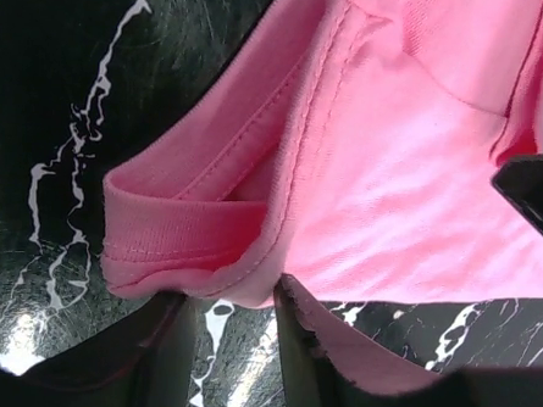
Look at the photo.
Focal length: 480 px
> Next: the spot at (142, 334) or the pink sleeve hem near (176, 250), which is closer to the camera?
The nearer to the camera, of the spot at (142, 334) and the pink sleeve hem near (176, 250), is the spot at (142, 334).
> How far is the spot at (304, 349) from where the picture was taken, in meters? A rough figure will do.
The camera is separated from the spot at (304, 349) by 0.11 m.
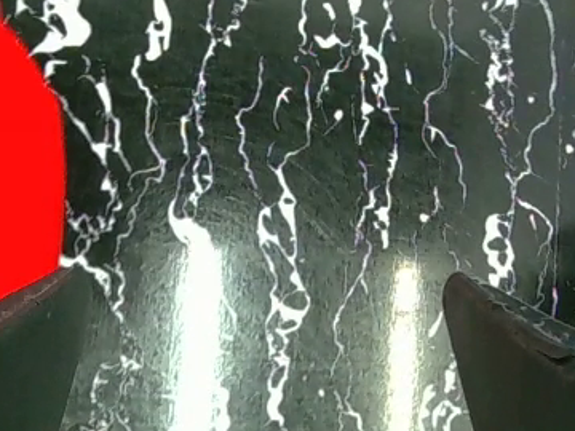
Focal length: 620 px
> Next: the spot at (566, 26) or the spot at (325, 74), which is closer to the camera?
The nearer to the camera, of the spot at (566, 26) and the spot at (325, 74), is the spot at (325, 74).
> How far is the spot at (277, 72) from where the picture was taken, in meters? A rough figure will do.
The camera is separated from the spot at (277, 72) by 0.39 m.
